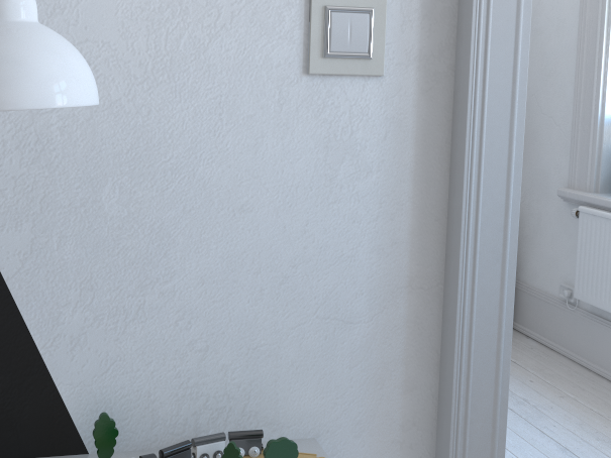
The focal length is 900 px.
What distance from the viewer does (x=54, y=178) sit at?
128 centimetres

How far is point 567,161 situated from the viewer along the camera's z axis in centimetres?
408

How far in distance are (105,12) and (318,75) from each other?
1.10 ft

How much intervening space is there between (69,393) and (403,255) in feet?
1.85

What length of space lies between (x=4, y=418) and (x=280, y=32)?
2.31 feet

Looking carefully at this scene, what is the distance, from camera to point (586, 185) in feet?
12.9

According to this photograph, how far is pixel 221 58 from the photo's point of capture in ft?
4.32

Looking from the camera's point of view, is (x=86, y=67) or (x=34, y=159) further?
(x=34, y=159)

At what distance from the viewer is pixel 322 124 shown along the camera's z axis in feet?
4.53

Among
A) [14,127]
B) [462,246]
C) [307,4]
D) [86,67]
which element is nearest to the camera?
[86,67]

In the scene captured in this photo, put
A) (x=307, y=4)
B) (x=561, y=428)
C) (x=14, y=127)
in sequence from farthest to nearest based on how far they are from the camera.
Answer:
1. (x=561, y=428)
2. (x=307, y=4)
3. (x=14, y=127)

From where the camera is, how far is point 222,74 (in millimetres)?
1321

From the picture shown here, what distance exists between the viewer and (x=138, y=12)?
1.27m

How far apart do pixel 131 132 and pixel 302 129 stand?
262 millimetres

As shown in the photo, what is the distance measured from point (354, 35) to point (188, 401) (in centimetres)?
62

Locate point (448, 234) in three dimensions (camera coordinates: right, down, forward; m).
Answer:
(0.23, 0.01, 1.46)

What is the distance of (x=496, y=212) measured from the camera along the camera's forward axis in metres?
1.44

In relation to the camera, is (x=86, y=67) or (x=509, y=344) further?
(x=509, y=344)

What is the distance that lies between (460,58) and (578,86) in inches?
108

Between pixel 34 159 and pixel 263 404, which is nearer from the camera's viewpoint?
pixel 34 159

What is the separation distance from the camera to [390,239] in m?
1.45

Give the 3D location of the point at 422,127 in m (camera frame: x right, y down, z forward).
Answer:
(0.19, -0.16, 1.43)

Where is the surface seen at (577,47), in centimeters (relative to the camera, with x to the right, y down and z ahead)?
(118, -79, 394)
